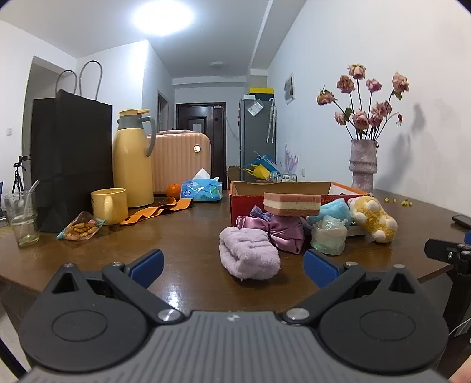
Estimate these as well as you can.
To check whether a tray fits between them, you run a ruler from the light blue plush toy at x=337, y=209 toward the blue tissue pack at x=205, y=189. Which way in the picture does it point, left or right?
left
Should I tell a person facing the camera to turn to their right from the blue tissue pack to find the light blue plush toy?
no
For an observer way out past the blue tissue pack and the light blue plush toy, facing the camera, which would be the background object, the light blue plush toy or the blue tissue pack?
the light blue plush toy
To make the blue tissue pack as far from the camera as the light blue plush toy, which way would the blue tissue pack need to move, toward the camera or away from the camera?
toward the camera
